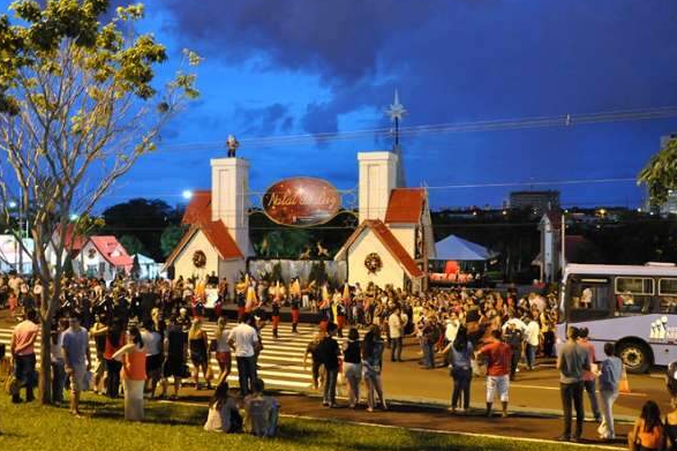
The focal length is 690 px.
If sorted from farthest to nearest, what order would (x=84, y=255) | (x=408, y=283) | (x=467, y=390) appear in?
(x=84, y=255)
(x=408, y=283)
(x=467, y=390)

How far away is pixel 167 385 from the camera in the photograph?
50.7 feet

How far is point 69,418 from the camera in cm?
1211

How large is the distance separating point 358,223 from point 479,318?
18.4 m

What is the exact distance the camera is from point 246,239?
39.0 m

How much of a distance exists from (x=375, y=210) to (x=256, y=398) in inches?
986

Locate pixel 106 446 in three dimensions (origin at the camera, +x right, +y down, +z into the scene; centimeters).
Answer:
(-345, 329, 1023)

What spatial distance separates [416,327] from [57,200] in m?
13.5

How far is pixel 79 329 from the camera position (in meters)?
13.0

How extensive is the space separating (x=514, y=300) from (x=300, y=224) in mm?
15754

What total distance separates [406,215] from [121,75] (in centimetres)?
2308

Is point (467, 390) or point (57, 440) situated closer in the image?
point (57, 440)

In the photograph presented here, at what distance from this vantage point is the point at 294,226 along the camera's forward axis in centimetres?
3737

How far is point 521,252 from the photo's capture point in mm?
77803

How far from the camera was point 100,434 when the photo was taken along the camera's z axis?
11.0m

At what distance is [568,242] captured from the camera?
200 ft

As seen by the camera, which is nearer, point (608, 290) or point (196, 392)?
point (196, 392)

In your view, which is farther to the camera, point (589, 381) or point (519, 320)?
point (519, 320)

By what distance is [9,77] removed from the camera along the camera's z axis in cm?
1271

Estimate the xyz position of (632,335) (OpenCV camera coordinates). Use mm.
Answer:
(8165, 3043, 19166)

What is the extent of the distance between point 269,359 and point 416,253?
16.5 meters

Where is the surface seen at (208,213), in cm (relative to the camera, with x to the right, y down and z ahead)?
(-747, -66, 3954)

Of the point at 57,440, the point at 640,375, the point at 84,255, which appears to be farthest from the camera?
the point at 84,255
